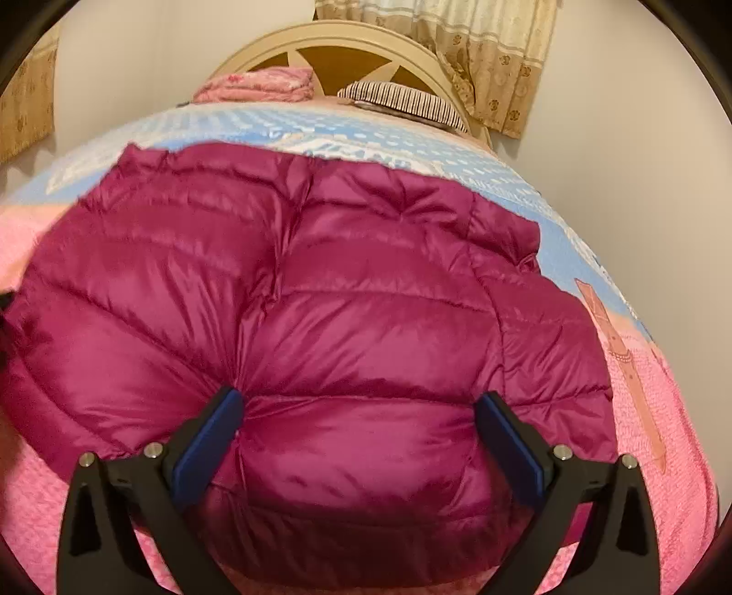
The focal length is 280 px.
Depth of the surface at (218, 115) minus depth of the surface at (411, 421)? Report lengths in cm. Roughly is fine.
=> ~51 cm
Compute the depth of the surface at (164, 292) in camera coordinates. Report lengths in cm. Roughly is fine.
=> ~11 cm
camera distance: the surface at (397, 419) less than the surface at (543, 161)? True or false?
=> true
Can you estimate how far the surface at (311, 309) is from the surface at (164, 292)? Report lengths in cm. Roughly is fine.
=> ~7 cm
Taking depth into account, what's the distance between the surface at (538, 152) and the surface at (543, 161)? Report lengths in cm. Roughly is fine.
=> ~7 cm
